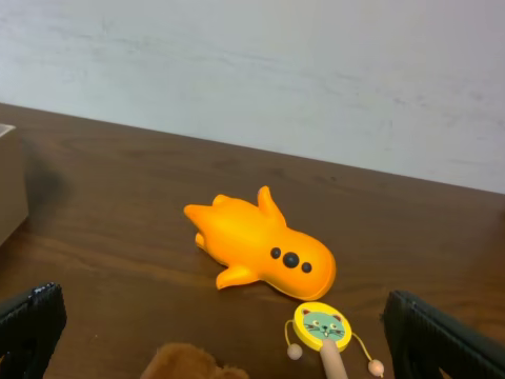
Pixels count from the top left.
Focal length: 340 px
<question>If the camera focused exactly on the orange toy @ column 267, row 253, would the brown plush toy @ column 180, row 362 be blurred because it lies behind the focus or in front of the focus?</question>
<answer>in front of the focus</answer>
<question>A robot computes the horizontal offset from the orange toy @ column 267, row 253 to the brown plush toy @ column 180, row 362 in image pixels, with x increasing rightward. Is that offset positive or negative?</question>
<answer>negative</answer>
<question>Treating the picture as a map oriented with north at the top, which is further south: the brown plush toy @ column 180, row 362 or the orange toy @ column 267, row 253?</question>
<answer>the brown plush toy</answer>
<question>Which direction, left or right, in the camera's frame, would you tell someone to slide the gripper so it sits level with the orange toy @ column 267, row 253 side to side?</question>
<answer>right</answer>
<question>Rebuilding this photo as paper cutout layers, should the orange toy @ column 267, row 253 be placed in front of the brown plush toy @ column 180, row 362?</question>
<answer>no</answer>
